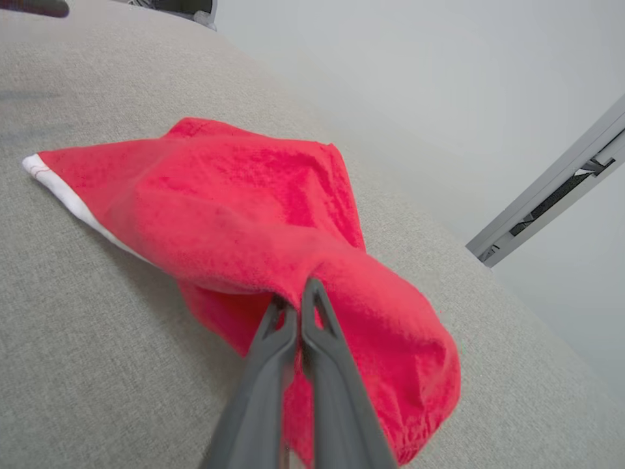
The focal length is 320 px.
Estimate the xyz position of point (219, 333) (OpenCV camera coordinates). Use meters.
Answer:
(-0.048, 0.051, 0.158)

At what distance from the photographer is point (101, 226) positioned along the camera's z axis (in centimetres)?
17.8

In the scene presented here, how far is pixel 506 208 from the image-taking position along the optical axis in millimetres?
615

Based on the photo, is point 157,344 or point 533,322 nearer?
point 157,344

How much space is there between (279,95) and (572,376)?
47.2 cm

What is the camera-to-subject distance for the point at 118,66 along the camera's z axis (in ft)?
1.045

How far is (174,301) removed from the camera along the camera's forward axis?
0.573ft

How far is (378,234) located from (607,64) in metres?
0.477

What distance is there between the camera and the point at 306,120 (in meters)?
0.435

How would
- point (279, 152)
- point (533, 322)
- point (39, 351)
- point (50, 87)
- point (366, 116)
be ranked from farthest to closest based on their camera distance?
point (366, 116) > point (533, 322) > point (50, 87) > point (279, 152) > point (39, 351)

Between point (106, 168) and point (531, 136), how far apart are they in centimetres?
63.0

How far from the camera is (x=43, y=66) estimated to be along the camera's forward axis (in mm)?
273

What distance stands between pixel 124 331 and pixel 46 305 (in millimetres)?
41

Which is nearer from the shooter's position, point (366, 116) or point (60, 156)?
point (60, 156)

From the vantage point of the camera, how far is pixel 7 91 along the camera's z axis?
237 mm

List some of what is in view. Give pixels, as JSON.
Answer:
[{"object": "cloth", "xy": [242, 215]}]

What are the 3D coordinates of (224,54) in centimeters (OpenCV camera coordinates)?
(-13.3, -26.9, 49.3)

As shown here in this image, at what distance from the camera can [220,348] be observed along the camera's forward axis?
0.167m
